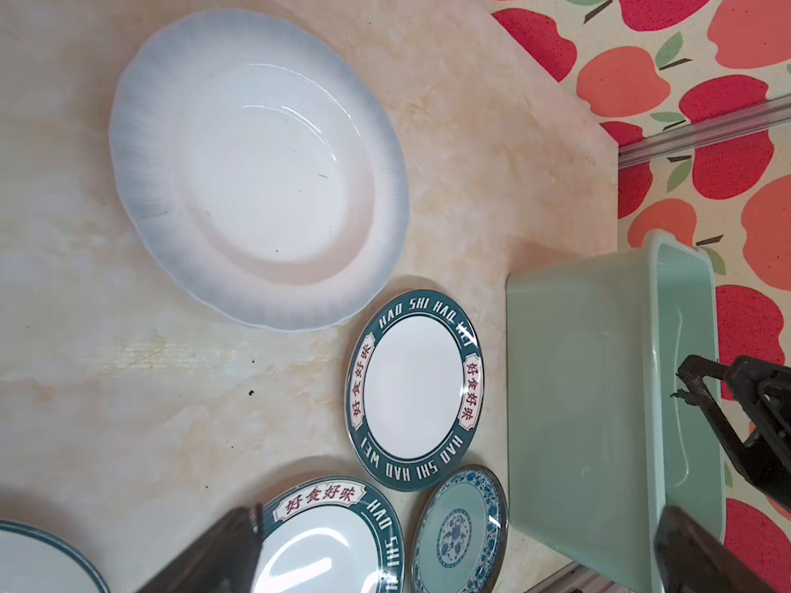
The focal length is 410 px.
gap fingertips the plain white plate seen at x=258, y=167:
30 centimetres
